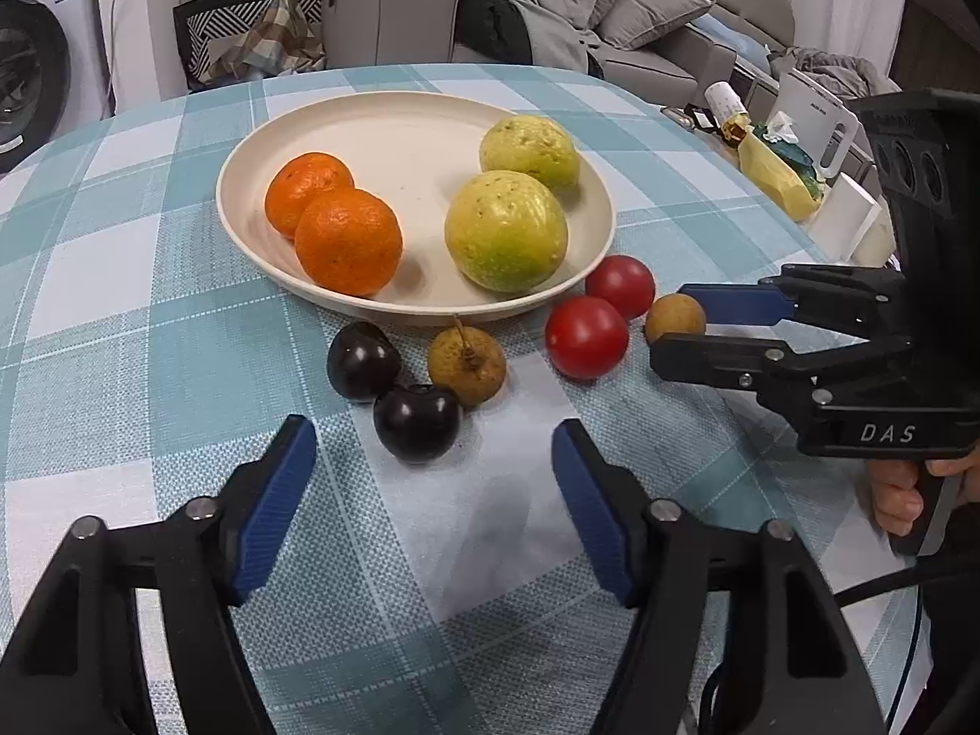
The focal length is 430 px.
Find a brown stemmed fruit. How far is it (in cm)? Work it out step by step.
Pixel: (466, 364)
Edges: (434, 337), (499, 389)
Apparent size = √((499 - 434)² + (389 - 337)²) = 83 px
Actual size ≈ 3.4 cm
Distance from the camera = focal length · actual size / apparent size = 430 · 3.4 / 83 = 17.6 cm
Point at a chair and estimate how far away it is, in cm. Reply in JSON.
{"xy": [249, 33], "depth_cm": 140.6}
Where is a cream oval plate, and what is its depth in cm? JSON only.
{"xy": [416, 139], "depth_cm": 31.5}
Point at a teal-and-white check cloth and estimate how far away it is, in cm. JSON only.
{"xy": [95, 265], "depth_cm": 21.3}
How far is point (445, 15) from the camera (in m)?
0.948
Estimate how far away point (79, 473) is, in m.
0.133
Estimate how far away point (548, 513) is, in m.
0.154
